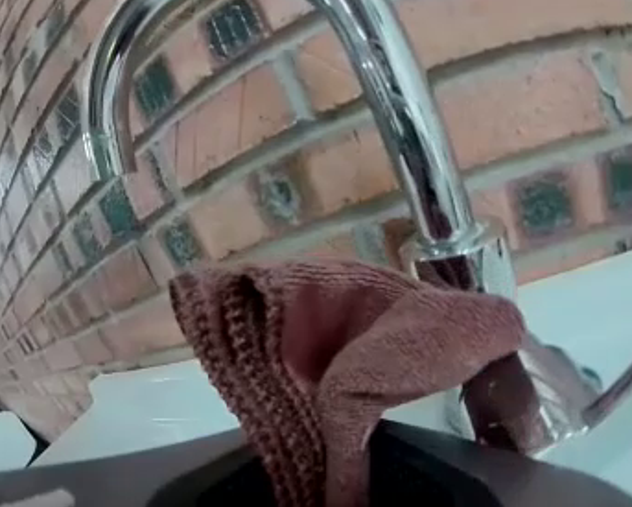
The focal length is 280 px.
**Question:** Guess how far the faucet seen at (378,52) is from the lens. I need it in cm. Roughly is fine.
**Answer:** 8 centimetres.

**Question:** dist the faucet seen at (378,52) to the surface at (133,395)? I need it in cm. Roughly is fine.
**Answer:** 42 centimetres.

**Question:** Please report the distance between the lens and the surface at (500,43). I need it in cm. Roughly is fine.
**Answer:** 12 centimetres.

